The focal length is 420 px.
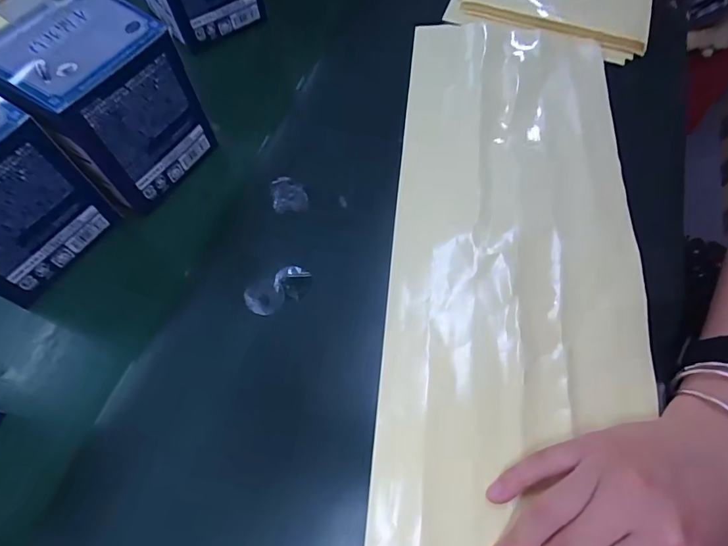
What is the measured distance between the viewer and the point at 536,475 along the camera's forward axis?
21.5 centimetres

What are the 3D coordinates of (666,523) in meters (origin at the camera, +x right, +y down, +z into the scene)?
(0.127, 0.105, 0.169)

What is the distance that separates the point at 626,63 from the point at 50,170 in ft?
1.479

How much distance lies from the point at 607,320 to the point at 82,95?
327mm

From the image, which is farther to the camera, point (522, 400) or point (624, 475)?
point (522, 400)

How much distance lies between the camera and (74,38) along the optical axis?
0.241 metres

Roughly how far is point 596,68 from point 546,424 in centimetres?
32.0

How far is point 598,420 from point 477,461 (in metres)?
0.083

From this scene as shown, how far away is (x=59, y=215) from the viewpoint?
264 millimetres

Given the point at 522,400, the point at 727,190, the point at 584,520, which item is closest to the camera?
the point at 584,520

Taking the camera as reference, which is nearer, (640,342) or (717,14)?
(640,342)

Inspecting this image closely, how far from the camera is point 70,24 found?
0.806ft

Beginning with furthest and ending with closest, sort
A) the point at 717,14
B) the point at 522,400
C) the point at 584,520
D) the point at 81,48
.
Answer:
1. the point at 717,14
2. the point at 522,400
3. the point at 81,48
4. the point at 584,520

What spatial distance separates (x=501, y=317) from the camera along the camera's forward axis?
0.273 meters

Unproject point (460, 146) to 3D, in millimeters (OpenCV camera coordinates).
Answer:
(119, -152, 509)

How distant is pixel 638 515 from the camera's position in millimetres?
177

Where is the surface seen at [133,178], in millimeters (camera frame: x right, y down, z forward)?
(-146, -60, 280)

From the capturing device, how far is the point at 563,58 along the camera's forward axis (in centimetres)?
36.9

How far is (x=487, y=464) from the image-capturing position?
28.0 centimetres

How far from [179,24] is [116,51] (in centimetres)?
14.7

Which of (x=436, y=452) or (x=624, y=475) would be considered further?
(x=436, y=452)

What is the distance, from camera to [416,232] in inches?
26.06

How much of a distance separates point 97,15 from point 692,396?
39.7 cm
